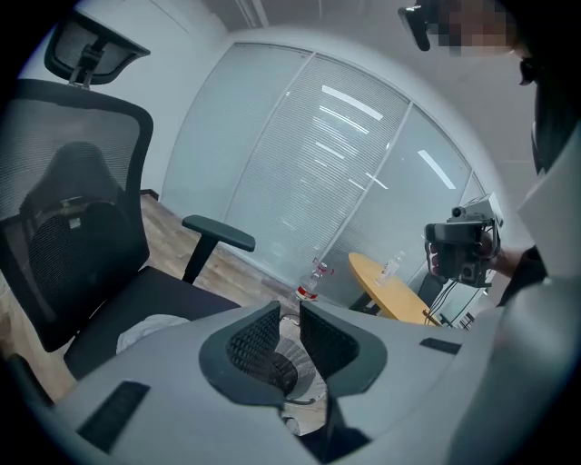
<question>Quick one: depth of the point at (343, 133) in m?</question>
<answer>1.04 m</answer>
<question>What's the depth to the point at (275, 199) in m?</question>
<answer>1.30 m</answer>
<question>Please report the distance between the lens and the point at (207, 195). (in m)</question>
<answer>1.37 m</answer>
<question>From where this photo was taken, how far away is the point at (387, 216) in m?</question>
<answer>1.16 m</answer>
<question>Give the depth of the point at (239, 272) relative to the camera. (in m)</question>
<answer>1.32 m</answer>
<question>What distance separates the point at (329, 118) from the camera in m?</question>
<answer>1.02 m</answer>
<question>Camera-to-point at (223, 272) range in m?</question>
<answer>1.21 m</answer>
